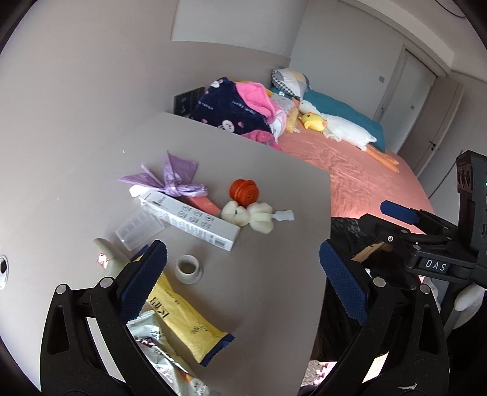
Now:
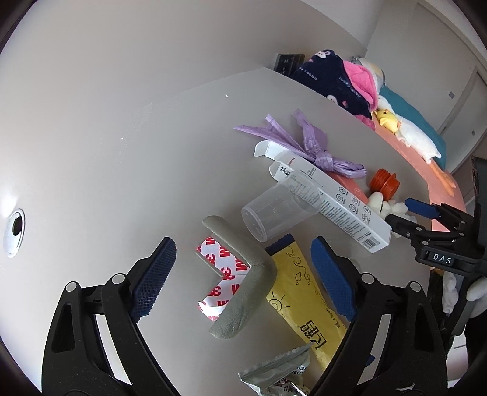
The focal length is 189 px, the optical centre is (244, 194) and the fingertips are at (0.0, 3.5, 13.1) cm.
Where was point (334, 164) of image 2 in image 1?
[178, 190]
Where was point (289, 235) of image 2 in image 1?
[146, 245]
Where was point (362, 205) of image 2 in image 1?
[204, 215]
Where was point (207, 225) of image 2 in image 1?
[95, 244]
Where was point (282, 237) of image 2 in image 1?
[143, 247]
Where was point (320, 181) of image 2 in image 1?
[167, 205]
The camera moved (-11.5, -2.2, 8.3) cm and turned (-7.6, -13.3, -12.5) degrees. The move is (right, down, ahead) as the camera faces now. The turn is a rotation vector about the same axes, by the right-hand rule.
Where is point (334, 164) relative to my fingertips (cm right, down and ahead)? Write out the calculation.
Same point in image 1: (178, 190)
Lens distortion: too large to triangulate
Depth ≈ 17.2 cm
Right of the camera ≈ 9.0 cm
Down from the camera ≈ -3.0 cm
Offset = (right, down, depth) − fingertips = (9.0, -3.0, 17.2) − (0.0, 3.5, 13.1) = (9.0, -6.5, 4.1) cm
If I closed now, would that point be between the fingertips? no
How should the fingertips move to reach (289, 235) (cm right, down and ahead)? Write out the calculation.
Same point in image 1: (146, 245)
Lens distortion: too large to triangulate
Depth ≈ 14.8 cm
Right of the camera ≈ 3.6 cm
Down from the camera ≈ 3.4 cm
Offset = (right, down, depth) − fingertips = (3.6, 3.4, 14.8) − (0.0, 3.5, 13.1) = (3.6, -0.1, 1.7) cm
If I closed now, would that point be between the fingertips? no
